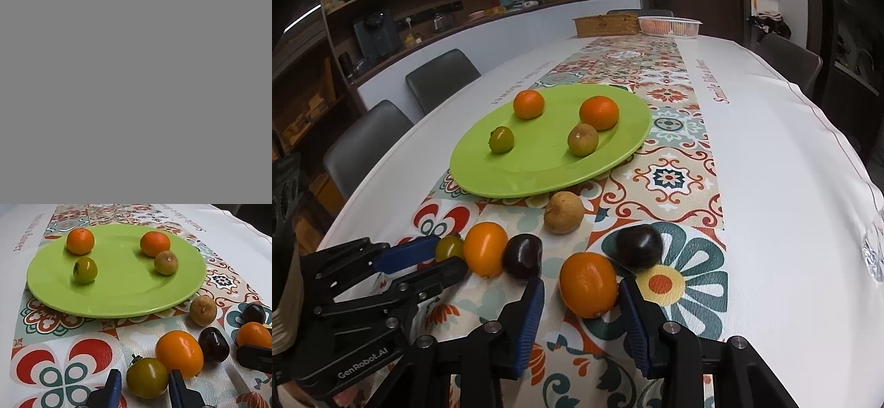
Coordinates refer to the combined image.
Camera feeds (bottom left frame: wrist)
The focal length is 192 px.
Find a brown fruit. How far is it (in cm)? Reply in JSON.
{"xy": [203, 310], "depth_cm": 16.1}
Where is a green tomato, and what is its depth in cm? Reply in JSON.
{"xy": [147, 377], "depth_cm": 11.3}
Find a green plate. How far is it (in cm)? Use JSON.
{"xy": [115, 298], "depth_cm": 17.8}
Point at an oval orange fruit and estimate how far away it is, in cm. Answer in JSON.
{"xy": [179, 352], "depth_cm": 12.5}
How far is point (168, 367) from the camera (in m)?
0.13
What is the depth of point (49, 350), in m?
0.15
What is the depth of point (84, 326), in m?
0.17
